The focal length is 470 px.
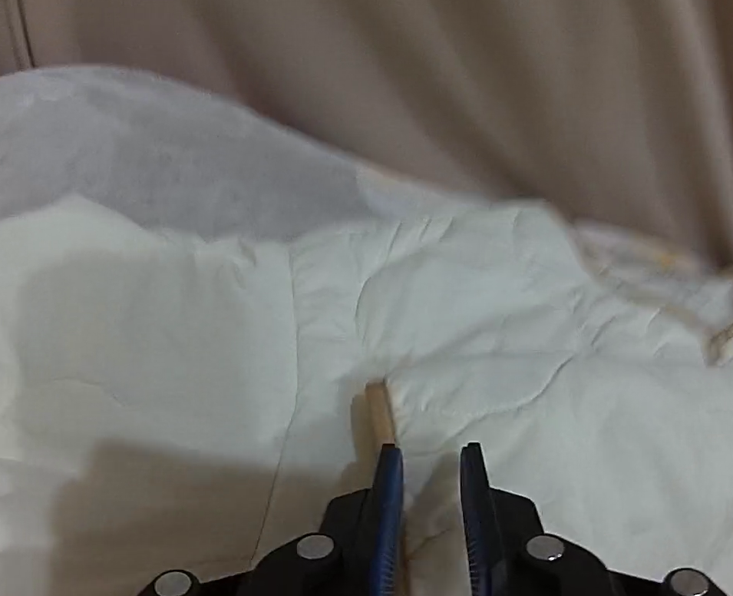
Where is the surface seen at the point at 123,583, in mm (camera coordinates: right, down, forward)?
(-80, 86, 116)

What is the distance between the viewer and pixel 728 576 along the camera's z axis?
116 mm

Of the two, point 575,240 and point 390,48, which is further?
point 575,240

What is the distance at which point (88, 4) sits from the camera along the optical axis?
0.214 m

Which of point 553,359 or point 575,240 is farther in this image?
point 575,240

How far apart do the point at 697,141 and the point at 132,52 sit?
353 mm

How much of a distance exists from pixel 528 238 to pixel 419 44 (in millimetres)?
124

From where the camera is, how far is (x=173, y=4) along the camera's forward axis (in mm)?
219

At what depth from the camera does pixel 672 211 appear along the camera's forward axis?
0.911 ft

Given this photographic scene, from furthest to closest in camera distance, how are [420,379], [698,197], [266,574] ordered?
[698,197] > [420,379] > [266,574]

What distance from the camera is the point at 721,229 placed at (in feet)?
0.908

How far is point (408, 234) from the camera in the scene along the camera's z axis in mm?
255

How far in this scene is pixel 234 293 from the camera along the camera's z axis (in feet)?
0.685

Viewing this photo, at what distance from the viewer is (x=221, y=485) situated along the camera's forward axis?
0.146m

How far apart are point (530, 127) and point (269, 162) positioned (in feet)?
0.501

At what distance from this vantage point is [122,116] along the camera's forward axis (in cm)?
23.8

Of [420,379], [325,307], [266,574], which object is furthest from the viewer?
[325,307]

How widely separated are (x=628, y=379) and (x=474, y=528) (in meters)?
0.117

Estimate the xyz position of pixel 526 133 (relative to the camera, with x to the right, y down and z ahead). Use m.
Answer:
(0.091, -0.099, 0.259)

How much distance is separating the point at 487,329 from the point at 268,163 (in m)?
0.154

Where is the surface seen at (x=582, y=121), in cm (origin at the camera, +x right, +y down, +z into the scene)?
(12.2, -10.6, 24.4)

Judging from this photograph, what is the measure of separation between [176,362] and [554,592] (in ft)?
0.518

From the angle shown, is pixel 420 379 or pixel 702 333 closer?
pixel 420 379
